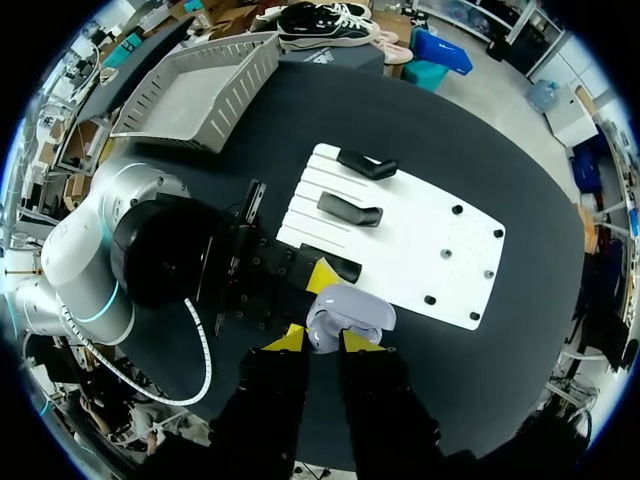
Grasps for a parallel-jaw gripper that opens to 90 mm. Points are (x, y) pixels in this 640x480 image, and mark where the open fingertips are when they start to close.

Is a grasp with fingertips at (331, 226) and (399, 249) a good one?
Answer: No

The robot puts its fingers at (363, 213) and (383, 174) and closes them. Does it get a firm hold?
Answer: No

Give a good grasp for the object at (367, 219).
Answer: [[341, 231], [354, 197]]

